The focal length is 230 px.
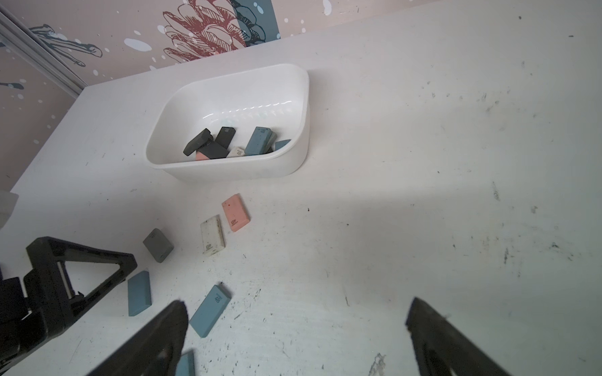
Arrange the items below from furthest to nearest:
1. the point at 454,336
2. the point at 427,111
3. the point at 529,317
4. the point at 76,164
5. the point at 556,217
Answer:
the point at 76,164
the point at 427,111
the point at 556,217
the point at 529,317
the point at 454,336

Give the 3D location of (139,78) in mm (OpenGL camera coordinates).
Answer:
(-422, 266, -572)

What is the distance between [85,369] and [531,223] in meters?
0.515

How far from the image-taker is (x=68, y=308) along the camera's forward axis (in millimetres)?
157

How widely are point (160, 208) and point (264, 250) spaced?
197 mm

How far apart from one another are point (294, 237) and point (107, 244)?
0.305 m

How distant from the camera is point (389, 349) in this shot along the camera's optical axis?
21.2 cm

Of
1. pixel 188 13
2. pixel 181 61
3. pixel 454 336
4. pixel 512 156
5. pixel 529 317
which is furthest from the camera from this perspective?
pixel 181 61

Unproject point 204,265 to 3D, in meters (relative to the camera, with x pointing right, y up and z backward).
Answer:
(-0.125, -0.094, -0.293)

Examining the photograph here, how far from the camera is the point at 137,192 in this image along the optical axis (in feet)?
1.263

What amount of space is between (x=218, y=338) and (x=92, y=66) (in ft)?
2.545

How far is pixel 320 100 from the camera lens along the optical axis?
0.375 metres

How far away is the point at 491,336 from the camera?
19.9cm

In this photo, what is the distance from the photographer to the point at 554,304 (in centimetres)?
19.9

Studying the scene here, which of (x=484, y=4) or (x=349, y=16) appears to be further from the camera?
(x=349, y=16)

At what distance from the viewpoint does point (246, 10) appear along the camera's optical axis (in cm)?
48.7

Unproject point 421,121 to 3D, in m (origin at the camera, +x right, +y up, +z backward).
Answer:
(0.163, 0.084, -0.309)

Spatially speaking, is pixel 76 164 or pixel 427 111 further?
pixel 76 164

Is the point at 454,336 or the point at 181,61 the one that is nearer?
the point at 454,336

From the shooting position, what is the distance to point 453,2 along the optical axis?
0.401 meters

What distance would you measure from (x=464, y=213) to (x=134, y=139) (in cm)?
57.2

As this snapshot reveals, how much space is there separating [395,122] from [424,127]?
0.122 ft

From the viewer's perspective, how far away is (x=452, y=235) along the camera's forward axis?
240 mm
